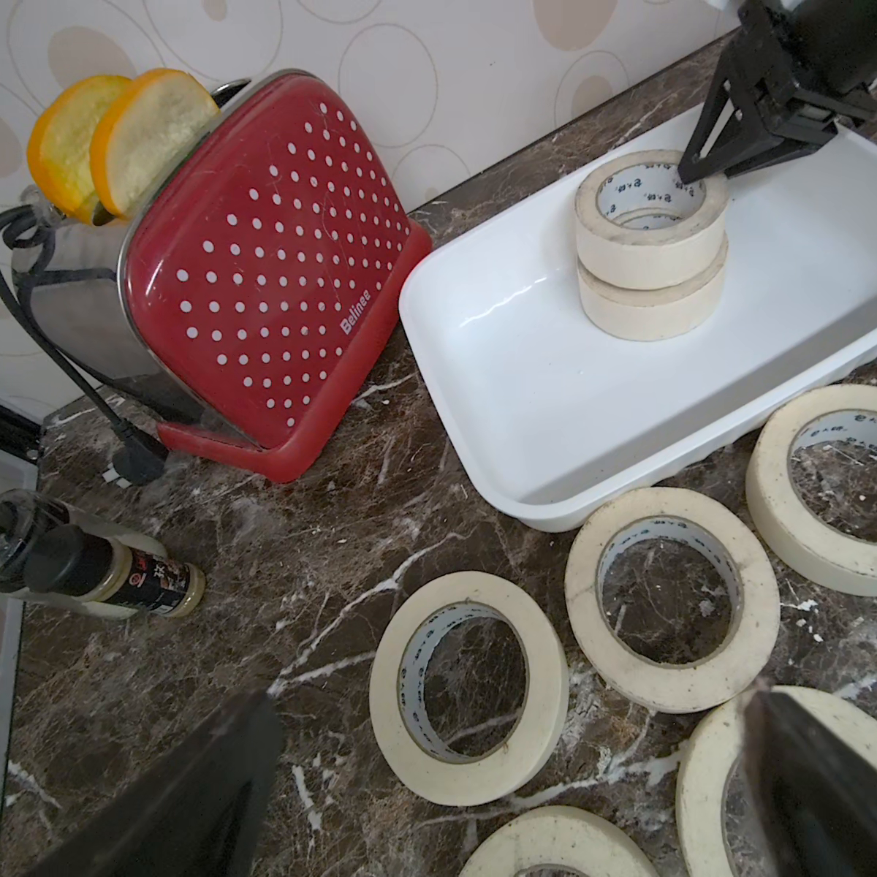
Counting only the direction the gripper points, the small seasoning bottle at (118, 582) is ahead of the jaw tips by one hundred ninety-two millimetres.
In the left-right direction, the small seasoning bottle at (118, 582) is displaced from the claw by two hundred sixty-four millimetres left.
